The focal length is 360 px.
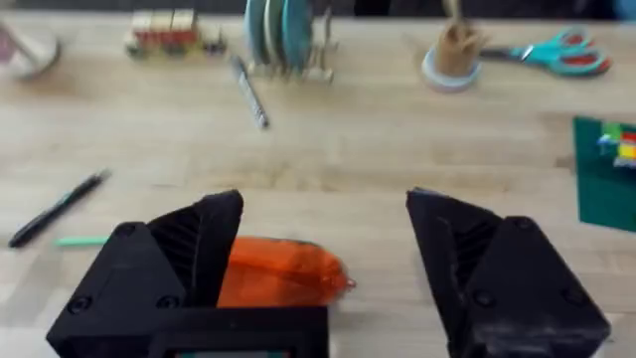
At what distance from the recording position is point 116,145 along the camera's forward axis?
51.6 cm

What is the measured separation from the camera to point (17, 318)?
0.43 metres

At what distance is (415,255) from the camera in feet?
1.47

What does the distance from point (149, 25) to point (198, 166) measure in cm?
22.5

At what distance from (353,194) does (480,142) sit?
19.6 centimetres

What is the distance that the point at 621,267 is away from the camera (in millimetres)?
437

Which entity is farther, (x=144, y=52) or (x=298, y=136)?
(x=144, y=52)

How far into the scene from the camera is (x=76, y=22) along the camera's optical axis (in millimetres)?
616

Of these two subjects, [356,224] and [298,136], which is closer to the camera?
[356,224]

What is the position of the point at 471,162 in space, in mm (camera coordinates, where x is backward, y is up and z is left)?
(-496, 16, -204)

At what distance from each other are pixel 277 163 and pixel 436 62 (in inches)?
10.73

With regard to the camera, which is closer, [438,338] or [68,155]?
[438,338]

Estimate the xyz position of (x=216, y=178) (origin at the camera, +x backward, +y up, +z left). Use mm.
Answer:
(-493, -6, 144)

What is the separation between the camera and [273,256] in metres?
0.37

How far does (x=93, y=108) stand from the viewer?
542 millimetres

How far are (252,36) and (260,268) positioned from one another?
0.987 feet

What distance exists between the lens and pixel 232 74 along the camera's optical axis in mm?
565
